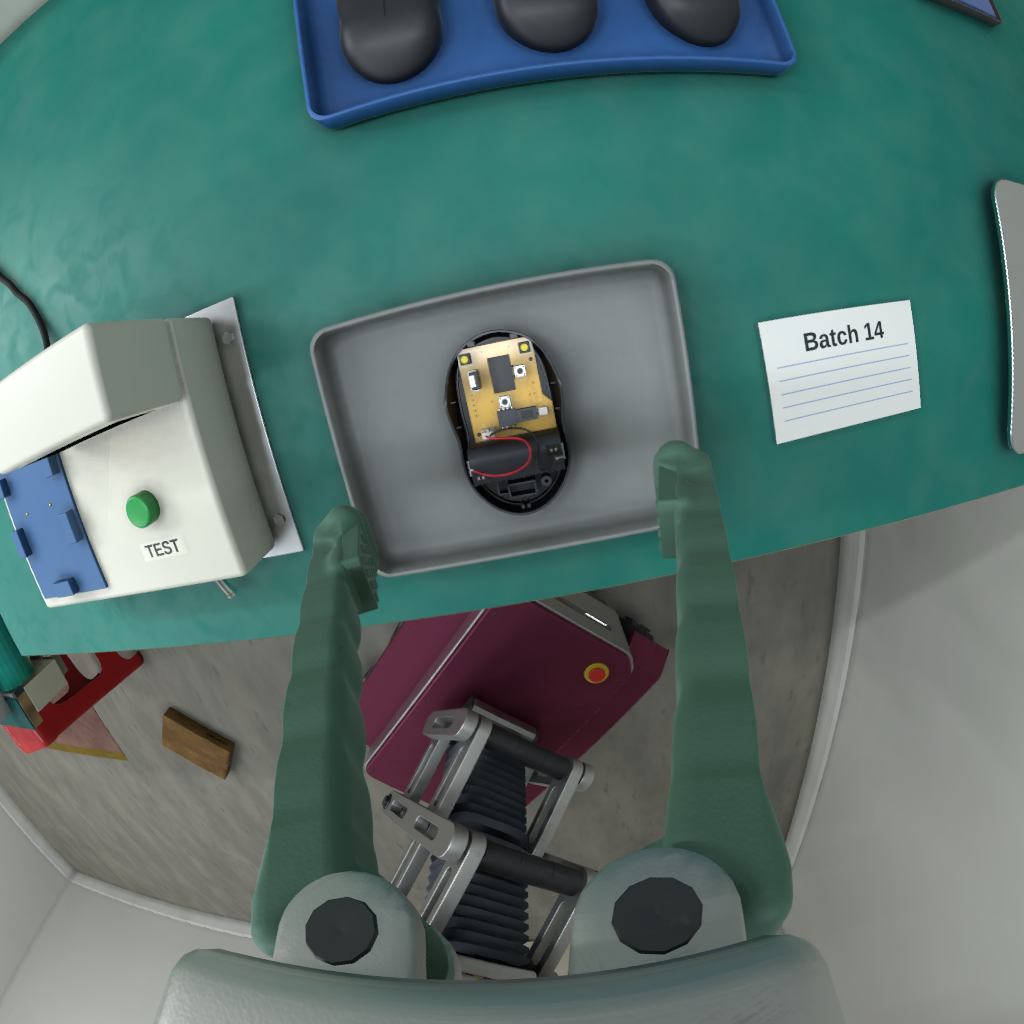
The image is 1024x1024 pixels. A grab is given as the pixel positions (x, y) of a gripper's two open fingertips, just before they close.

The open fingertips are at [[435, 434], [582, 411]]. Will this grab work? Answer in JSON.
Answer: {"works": true}

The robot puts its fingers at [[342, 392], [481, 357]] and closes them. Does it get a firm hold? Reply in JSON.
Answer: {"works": false, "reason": "finger_hits_object"}

